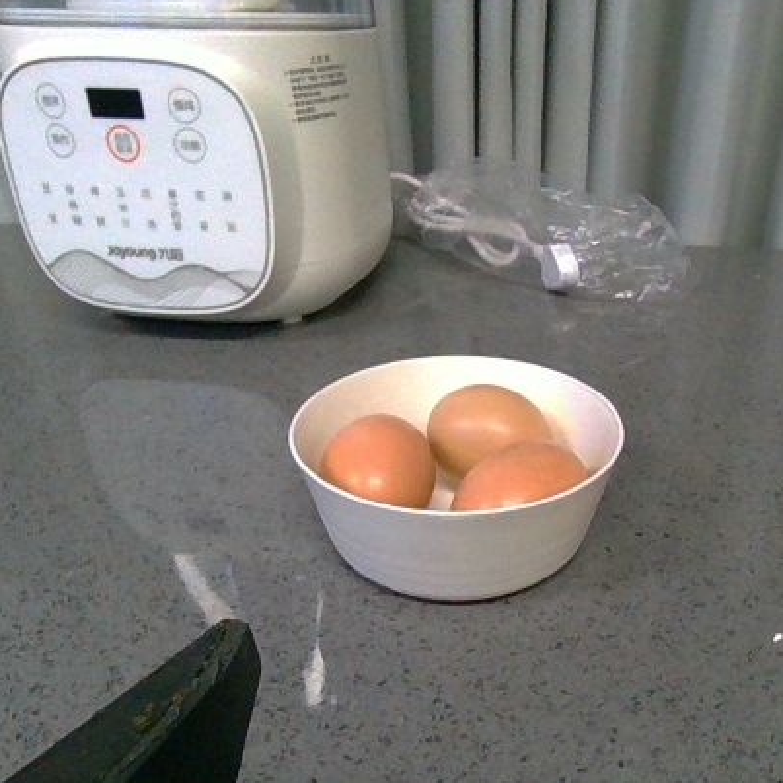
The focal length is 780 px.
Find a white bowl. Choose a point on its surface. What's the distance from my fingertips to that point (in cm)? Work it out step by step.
Where the fingertips would meet: pixel (557, 645), depth ≈ 10.0 cm
White bowl: pixel (437, 554), depth ≈ 24.1 cm
Ahead = object depth − fingertip depth = 24.1 − 10.0 = 14.1 cm
Right of the fingertips ≈ -2.6 cm
Down from the fingertips ≈ 0.3 cm
Total distance = √(ahead² + right² + down²) = √(14.1² + (-2.6)² + 0.3²) = 14.3 cm
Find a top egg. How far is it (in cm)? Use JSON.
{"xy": [476, 421], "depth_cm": 29.3}
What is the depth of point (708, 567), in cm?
28.4
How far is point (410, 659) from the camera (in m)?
0.242
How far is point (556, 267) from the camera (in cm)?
54.5
